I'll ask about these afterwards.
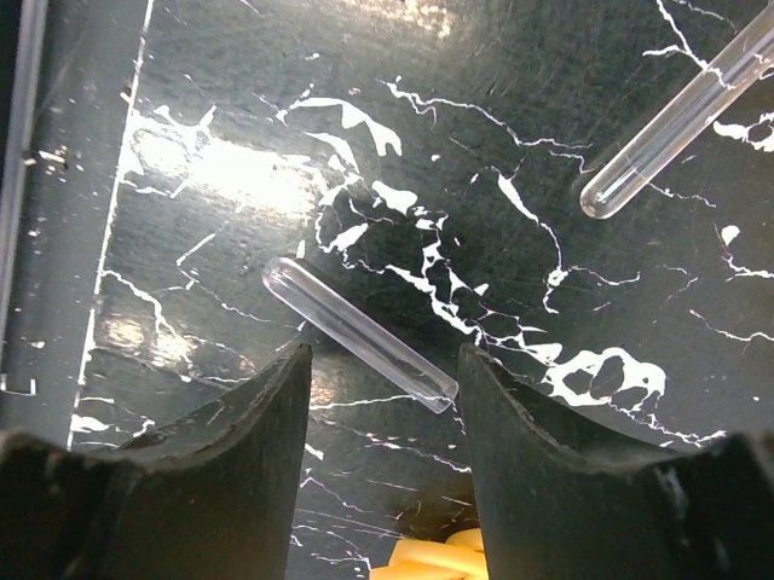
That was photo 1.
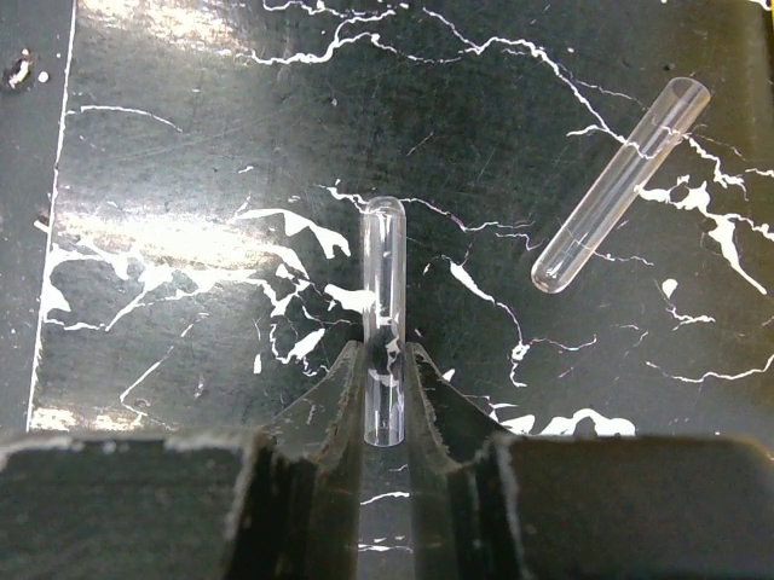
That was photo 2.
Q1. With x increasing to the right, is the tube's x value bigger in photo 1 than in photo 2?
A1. no

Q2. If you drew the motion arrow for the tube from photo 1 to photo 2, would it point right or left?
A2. right

